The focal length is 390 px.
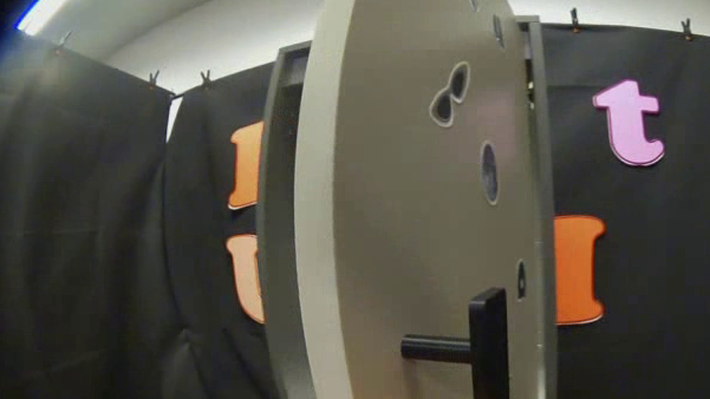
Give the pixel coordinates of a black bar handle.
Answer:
(489,378)

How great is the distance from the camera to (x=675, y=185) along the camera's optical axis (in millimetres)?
660

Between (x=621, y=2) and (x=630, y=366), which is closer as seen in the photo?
(x=630, y=366)

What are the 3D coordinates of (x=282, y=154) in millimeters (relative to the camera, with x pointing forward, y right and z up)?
(557, -108, 76)

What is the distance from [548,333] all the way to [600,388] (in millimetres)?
594

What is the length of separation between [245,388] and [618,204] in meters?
1.25

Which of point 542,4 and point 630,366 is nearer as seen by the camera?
point 630,366

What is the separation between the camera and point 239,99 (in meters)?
1.25

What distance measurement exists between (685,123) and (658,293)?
1.624 ft

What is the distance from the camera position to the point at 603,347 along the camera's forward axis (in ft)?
2.21

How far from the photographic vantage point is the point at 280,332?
49.4 centimetres

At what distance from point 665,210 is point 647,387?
1.653ft

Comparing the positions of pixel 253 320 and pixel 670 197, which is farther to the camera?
pixel 253 320

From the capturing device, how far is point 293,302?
1.753 ft

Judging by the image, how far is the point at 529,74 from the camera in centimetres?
38.6

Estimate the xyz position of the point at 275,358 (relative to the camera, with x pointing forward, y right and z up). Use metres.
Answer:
(0.472, -0.121, -0.227)

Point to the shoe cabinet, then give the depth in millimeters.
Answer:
[281, 236], 539 millimeters

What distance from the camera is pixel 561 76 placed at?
2.704 ft

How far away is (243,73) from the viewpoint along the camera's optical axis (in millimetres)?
1279
